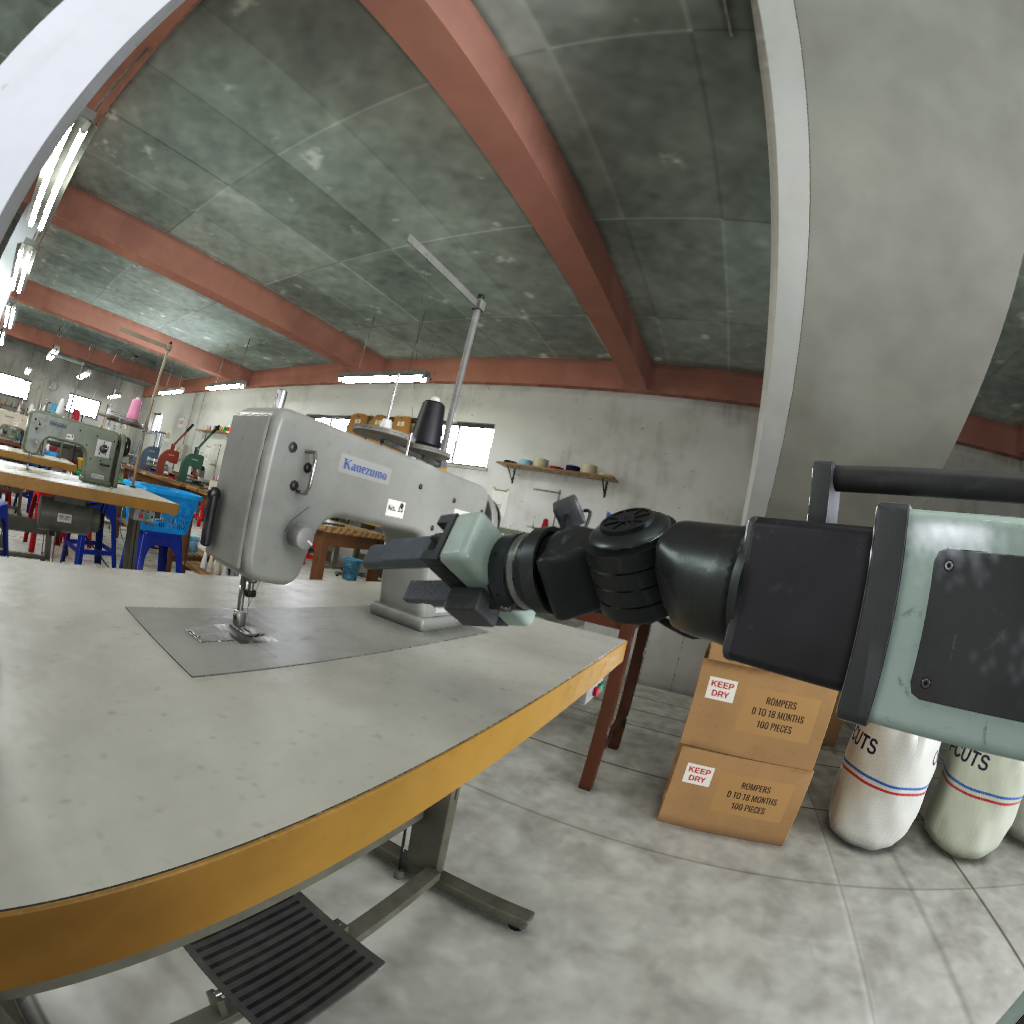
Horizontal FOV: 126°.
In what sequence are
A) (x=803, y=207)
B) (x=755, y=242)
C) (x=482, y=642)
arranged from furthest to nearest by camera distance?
(x=755, y=242) > (x=803, y=207) > (x=482, y=642)

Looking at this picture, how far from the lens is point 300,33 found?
1176 mm

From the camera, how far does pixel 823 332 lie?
1.53 m

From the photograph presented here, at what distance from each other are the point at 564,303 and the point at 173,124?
11.123 feet

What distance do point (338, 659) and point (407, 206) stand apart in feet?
10.54

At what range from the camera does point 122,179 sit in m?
2.06

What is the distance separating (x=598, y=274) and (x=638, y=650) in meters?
2.29

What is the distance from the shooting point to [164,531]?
211.3 centimetres

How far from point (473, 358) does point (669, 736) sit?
4.68m

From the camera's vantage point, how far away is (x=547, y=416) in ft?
16.68

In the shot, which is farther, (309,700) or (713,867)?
(713,867)

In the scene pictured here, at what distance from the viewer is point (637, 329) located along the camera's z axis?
3819mm

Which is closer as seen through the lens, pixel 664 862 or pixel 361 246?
pixel 664 862

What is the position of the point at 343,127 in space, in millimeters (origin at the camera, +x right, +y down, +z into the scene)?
(-958, -2185, 1895)

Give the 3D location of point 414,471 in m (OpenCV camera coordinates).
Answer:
(-0.123, -0.051, 0.579)

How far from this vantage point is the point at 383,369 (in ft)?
19.95

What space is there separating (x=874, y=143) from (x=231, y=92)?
3.04 metres

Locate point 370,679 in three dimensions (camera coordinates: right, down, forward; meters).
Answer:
(-0.134, 0.159, 0.409)

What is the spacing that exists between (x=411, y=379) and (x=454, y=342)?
3.552 feet

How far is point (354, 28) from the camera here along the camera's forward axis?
119.2 centimetres

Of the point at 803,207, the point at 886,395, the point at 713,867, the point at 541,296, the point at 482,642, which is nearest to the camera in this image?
the point at 482,642

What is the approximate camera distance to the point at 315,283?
3.99 meters

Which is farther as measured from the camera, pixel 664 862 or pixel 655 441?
pixel 655 441
